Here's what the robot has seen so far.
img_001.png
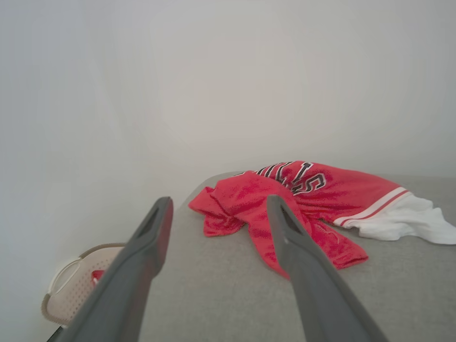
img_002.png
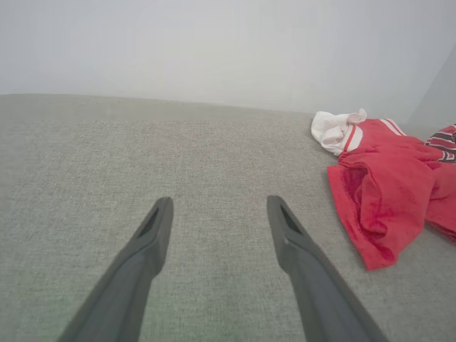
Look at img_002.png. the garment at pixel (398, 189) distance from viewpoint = 18.9cm
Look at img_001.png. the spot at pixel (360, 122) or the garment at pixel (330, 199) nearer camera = The garment at pixel (330, 199)
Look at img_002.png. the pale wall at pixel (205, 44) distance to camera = 46.3cm
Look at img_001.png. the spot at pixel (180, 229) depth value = 41.5cm
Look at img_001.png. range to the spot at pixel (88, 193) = 72.1cm
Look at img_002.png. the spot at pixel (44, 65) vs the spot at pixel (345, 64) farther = The spot at pixel (345, 64)
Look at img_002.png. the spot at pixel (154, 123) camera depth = 30.0cm
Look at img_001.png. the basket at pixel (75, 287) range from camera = 65.3cm
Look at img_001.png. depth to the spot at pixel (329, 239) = 32.0cm
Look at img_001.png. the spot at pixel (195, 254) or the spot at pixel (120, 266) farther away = The spot at pixel (195, 254)
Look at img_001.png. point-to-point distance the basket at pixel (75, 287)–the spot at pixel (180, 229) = 47.4cm
